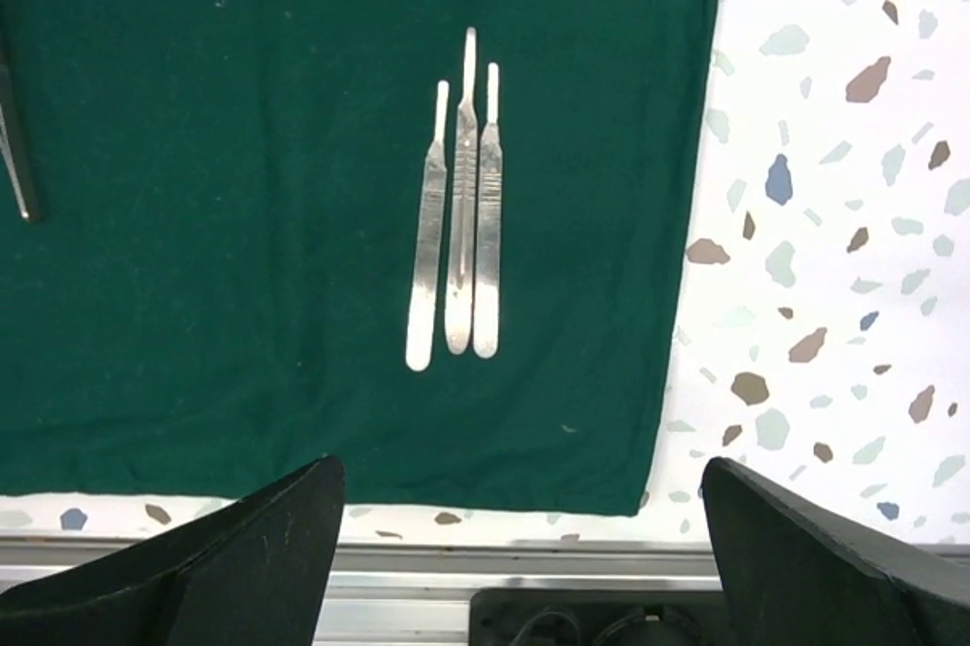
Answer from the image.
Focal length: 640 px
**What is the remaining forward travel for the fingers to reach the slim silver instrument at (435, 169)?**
16.4cm.

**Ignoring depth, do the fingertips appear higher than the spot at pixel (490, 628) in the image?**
Yes.

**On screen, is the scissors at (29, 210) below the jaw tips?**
No.

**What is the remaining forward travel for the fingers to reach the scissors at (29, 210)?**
14.4cm.

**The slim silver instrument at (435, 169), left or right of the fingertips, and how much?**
3.8cm left.

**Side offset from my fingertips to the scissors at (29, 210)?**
20.6cm left.

